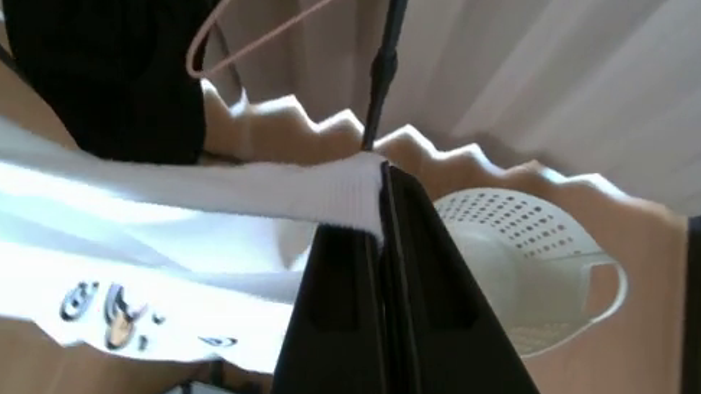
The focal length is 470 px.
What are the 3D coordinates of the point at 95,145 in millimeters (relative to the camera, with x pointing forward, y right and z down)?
(545, -300, -61)

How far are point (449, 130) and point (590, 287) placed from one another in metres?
0.54

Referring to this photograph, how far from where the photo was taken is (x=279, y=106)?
1.50 meters

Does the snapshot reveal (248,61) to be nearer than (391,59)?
No

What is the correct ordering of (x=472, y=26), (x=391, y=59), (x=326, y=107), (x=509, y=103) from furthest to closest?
(x=326, y=107)
(x=509, y=103)
(x=472, y=26)
(x=391, y=59)

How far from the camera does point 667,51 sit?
0.83 m

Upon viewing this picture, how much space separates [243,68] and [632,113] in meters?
0.93

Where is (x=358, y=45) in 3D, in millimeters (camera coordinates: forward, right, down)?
(1091, 20, -351)

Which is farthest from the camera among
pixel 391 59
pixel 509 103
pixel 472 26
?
pixel 509 103

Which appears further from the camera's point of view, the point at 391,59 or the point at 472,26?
the point at 472,26

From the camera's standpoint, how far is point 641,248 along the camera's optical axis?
1.42 metres

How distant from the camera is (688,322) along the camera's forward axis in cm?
132.7

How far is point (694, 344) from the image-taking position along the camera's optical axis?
129.2 cm

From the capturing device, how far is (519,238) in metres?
1.29

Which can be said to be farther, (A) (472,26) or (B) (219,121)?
(B) (219,121)

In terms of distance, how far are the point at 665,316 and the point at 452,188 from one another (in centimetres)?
71.5

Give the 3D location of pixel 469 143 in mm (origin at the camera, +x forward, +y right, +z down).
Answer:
(1411, 358, -159)

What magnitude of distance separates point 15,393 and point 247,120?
991 millimetres

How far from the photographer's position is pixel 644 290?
1.38m

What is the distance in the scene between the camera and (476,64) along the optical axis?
1025 mm

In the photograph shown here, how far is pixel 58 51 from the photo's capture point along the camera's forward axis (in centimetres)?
42.1

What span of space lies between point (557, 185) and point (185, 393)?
1.20 meters

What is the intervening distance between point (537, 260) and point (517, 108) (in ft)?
1.36
